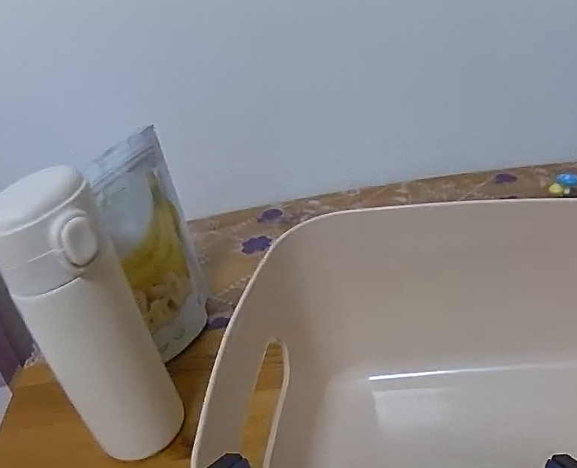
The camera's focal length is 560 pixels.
**Question:** Is the gap between the camera and the tiny mushroom trinket at x=564, y=184 smaller than 20 centimetres? Yes or no?
**Answer:** No.

**Question:** Which is closer: the beige bin at x=514, y=229, pixel x=324, y=14?
**Answer:** The beige bin at x=514, y=229.

**Question:** how much further back is pixel x=357, y=138 compared to pixel x=492, y=422
Answer in centimetres.
**Answer:** 27.5 centimetres.

**Question:** What is the depth value of pixel x=139, y=76 (centimetres)?
**Answer:** 52.8 centimetres.

**Question:** Which is further into the scene, pixel x=116, y=66 or pixel x=367, y=223?
**Answer:** Pixel x=116, y=66.

